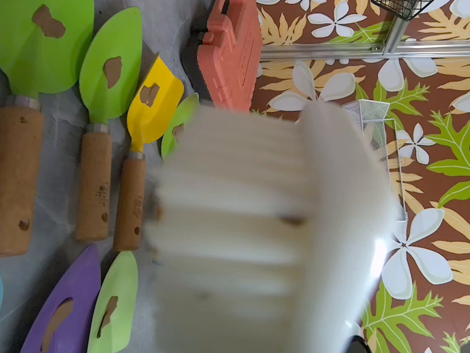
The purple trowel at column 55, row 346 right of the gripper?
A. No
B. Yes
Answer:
A
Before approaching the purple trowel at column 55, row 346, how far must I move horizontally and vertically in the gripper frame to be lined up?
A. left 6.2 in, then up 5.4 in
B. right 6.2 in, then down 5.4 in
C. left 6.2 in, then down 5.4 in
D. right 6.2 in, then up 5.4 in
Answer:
C
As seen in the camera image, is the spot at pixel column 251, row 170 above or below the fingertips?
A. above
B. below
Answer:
A
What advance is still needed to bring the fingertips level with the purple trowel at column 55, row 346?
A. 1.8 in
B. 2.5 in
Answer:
B
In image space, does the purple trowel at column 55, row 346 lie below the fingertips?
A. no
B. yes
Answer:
B
